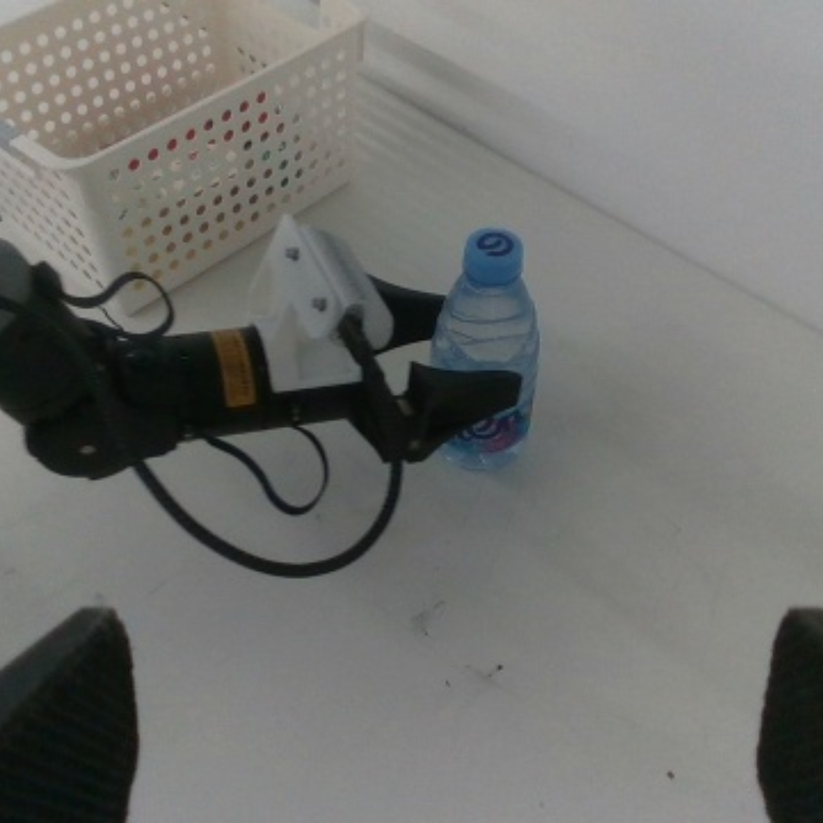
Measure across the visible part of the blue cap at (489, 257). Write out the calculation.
Real size ≈ 3.0 cm
Opposite edges: (465, 257), (522, 257)
Apparent size = 522 - 465 = 57 px
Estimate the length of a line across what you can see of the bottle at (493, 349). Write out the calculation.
Real size ≈ 6.0 cm
Opposite edges: (433, 349), (538, 349)
Apparent size = 538 - 433 = 105 px
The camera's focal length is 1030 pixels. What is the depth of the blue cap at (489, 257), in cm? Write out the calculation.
Distance = focal length × real size / apparent size = 1030 × 3.0 / 57 = 54.2 cm
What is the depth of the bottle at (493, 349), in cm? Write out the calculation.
Distance = focal length × real size / apparent size = 1030 × 6.0 / 105 = 58.9 cm
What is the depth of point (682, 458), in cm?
68.3
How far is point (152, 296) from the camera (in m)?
0.751
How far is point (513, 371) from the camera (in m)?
0.578
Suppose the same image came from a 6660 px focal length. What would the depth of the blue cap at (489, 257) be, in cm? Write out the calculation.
Distance = focal length × real size / apparent size = 6660 × 3.0 / 57 = 350.5 cm
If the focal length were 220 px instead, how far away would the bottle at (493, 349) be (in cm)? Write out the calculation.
Distance = focal length × real size / apparent size = 220 × 6.0 / 105 = 12.6 cm
